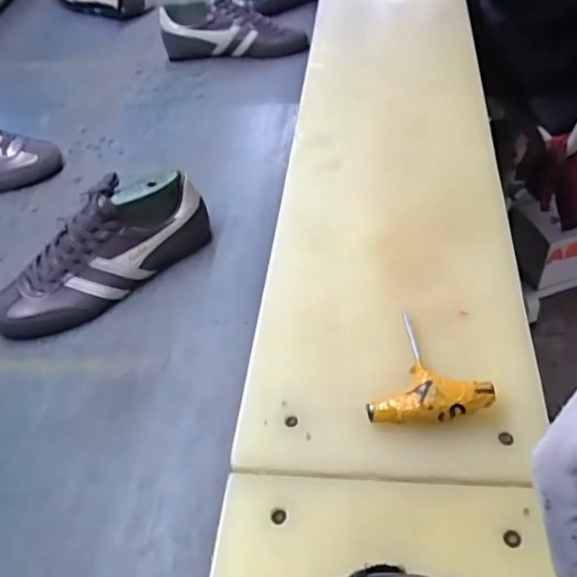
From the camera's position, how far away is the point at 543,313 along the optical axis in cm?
135.8

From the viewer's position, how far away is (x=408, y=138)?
0.795 m

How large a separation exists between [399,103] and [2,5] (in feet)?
2.938

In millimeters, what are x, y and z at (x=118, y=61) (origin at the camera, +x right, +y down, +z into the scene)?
(-356, -476, 1183)

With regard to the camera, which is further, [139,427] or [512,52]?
[512,52]

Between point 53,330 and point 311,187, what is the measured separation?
0.362m

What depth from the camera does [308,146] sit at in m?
0.763

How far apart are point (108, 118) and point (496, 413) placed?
755mm

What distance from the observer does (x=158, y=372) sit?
2.033ft

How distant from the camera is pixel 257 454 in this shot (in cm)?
48.0

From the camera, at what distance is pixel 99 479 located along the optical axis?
1.814 ft

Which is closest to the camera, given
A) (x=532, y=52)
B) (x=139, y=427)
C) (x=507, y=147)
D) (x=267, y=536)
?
(x=267, y=536)

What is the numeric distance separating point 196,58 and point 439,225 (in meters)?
0.621

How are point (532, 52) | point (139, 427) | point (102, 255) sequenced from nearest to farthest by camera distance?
point (139, 427)
point (102, 255)
point (532, 52)

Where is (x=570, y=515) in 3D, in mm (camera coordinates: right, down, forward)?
(130, 104, 259)

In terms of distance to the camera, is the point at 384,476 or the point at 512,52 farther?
the point at 512,52

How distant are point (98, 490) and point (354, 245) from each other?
36.7cm

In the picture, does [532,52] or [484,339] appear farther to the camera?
[532,52]

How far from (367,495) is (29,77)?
103.8cm

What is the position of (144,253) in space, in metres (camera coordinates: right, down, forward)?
(-0.172, -0.043, 0.687)

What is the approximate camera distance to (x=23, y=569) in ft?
1.683

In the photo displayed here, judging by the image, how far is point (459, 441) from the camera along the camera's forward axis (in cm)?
47.1

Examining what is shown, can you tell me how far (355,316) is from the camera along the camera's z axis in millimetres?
583
